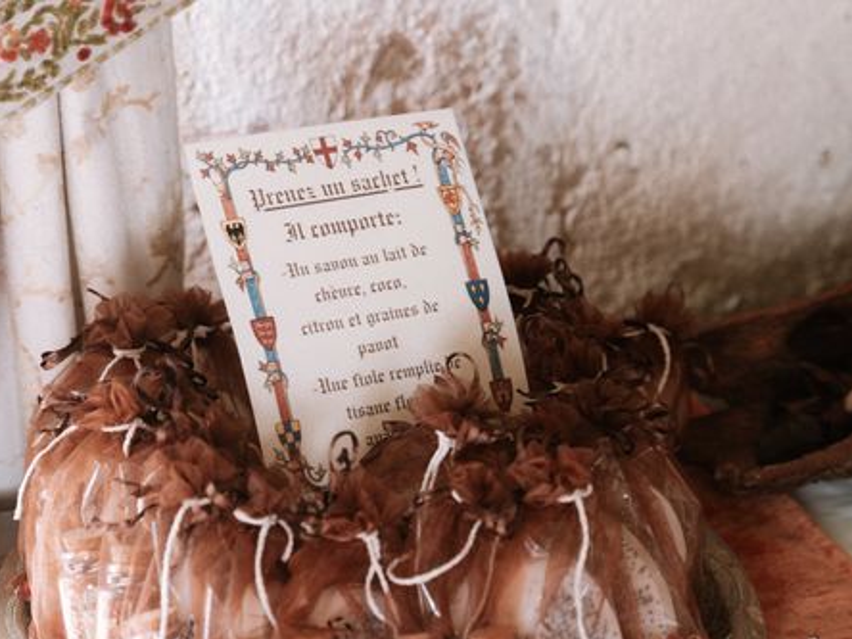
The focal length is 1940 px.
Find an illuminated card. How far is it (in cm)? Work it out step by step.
Pixel: (354, 277)
Edges: (315, 127), (384, 434)
Apparent span = sqrt((384 - 315)**2 + (434 - 127)**2) = 315 px
Actual span ~ 13.3 cm
Depth = focal length * actual span / apparent span = 1940 * 13.3 / 315 = 81.9 cm
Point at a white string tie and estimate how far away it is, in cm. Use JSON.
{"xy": [580, 603], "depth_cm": 72.0}
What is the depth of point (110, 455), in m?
0.77
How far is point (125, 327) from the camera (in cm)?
82.9
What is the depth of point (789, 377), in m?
1.02
